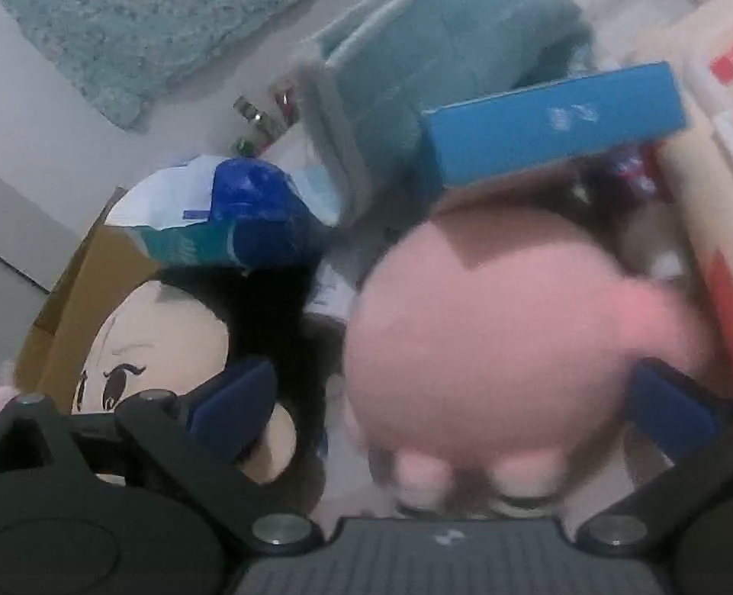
Q: Which one's further back, the spot at column 519, row 155 or the spot at column 419, row 378?
A: The spot at column 419, row 378
Q: Looking at this photo, what's the depth of the spot at column 380, row 532?
A: Roughly 67mm
Q: Distance of the spot at column 99, row 274 from the lens?
A: Roughly 397mm
Q: Q: distance between the spot at column 210, row 358 and the spot at column 519, row 155?
A: Roughly 159mm
Q: What's the distance from my viewpoint to the spot at column 210, row 358?
A: Roughly 239mm
Q: Does the camera see the spot at column 315, row 503 from a shorter distance than the spot at column 572, row 517? (Y/N)
A: N
Q: how far between the spot at column 380, row 532 and the spot at column 572, row 517
A: Roughly 131mm
